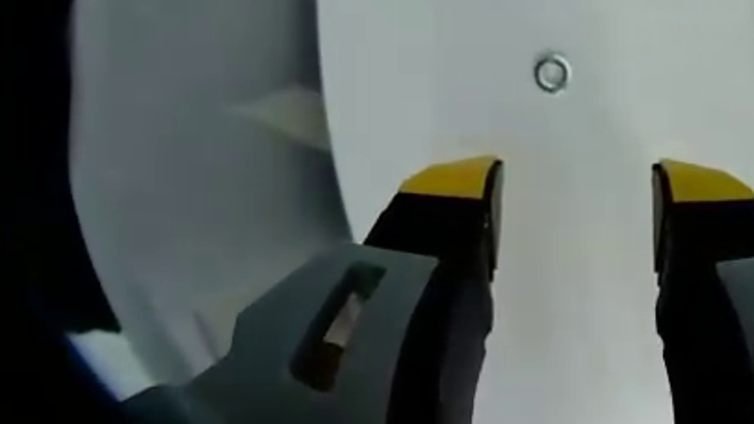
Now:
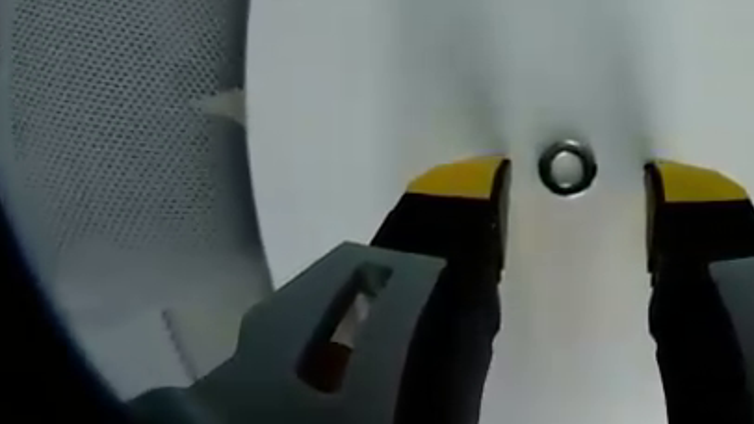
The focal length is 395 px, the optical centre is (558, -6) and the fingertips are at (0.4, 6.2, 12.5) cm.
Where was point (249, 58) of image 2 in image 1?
[323, 63]
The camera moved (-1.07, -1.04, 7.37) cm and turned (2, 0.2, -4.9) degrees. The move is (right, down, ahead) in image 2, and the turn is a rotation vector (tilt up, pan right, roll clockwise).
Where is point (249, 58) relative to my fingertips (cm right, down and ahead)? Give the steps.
Same point in image 1: (323, 63)
Lens distortion: too large to triangulate
Estimated depth ≈ 13.4 cm
Right of the camera ≈ -13.7 cm
Down from the camera ≈ 2.9 cm
From the fingertips = (right, down, depth) - fingertips = (-13.7, 2.9, 13.4) - (0.4, 6.2, 12.5) = (-14.1, -3.3, 0.9) cm
Is that point where the fingertips would close? no
